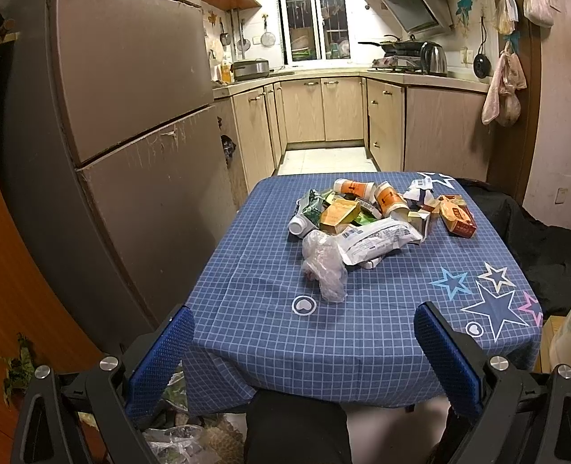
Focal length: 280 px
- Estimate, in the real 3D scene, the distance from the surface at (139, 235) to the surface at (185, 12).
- about 24.2 inches
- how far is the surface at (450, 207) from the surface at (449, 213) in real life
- about 1.1 inches
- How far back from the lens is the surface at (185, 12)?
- about 21.4 inches
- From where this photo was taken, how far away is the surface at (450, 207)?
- about 20.2 inches
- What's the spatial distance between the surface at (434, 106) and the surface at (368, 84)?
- about 42.4 inches
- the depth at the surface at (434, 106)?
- about 40.8 inches
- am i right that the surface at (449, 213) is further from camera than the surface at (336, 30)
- no
